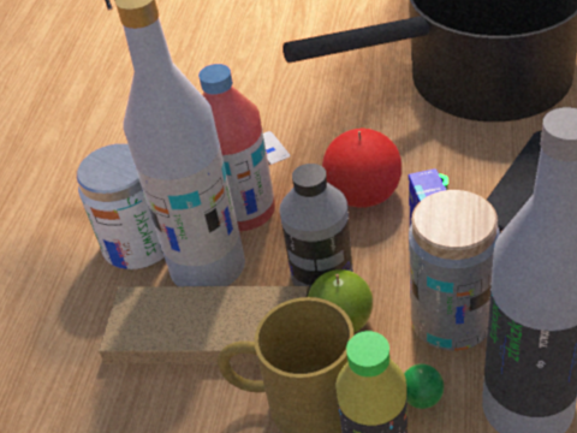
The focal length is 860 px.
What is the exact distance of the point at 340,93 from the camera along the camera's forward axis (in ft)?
3.44

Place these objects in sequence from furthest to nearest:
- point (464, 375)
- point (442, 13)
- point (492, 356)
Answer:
1. point (442, 13)
2. point (464, 375)
3. point (492, 356)

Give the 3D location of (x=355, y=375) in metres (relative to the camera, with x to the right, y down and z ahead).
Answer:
(0.047, 0.112, 0.607)

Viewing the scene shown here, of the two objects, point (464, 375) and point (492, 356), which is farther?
point (464, 375)

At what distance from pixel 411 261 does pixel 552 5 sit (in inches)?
19.27

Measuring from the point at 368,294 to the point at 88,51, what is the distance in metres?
0.61

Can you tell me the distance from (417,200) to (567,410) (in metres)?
0.23

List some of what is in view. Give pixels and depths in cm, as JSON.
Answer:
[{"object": "jar", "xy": [451, 268], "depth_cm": 68.1}, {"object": "bottle", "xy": [177, 155], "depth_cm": 72.5}, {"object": "mug", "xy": [297, 350], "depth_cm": 74.7}]

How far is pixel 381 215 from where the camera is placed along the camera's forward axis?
89.3cm

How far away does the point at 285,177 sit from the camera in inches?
37.51

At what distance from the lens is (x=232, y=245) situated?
2.716 ft

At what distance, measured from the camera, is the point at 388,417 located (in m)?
0.62

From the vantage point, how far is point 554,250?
0.55 metres

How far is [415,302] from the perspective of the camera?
0.74 m

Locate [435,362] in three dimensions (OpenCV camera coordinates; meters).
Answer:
(0.130, 0.129, 0.756)

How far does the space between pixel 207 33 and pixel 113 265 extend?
0.43 m

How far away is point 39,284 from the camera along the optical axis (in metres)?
0.88
